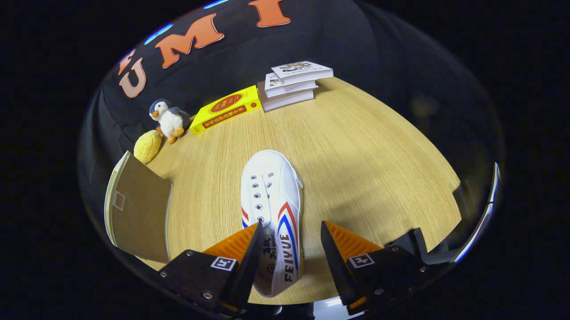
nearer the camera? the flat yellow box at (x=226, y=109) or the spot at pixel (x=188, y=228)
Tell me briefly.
the spot at pixel (x=188, y=228)
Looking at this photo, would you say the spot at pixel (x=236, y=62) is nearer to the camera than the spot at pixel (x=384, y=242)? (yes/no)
No.
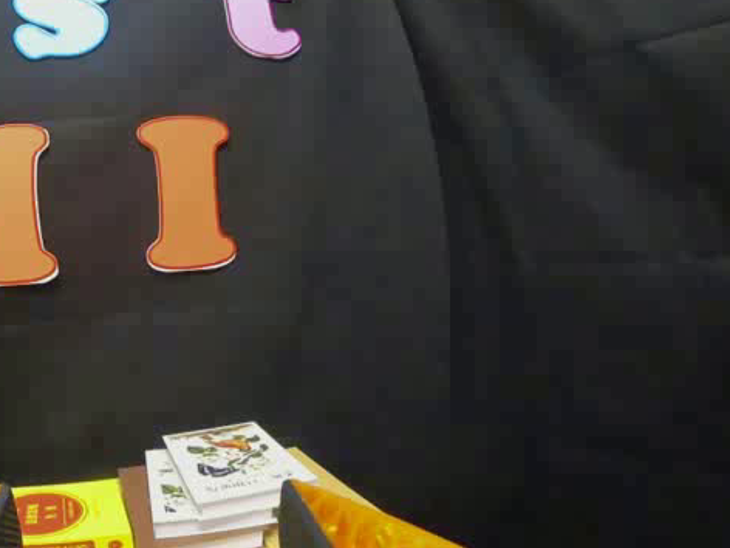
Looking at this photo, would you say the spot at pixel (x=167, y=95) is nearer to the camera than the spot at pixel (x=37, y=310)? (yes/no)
No.
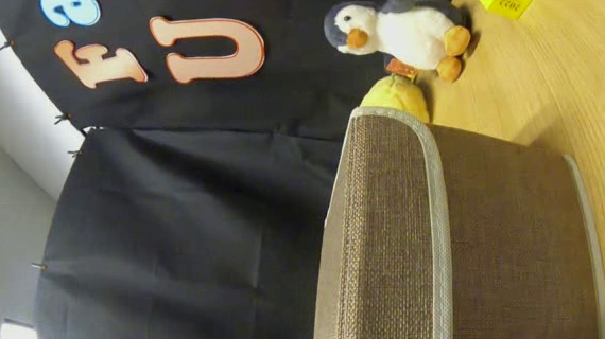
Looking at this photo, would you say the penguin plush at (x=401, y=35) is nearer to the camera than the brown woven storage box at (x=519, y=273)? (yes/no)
No.
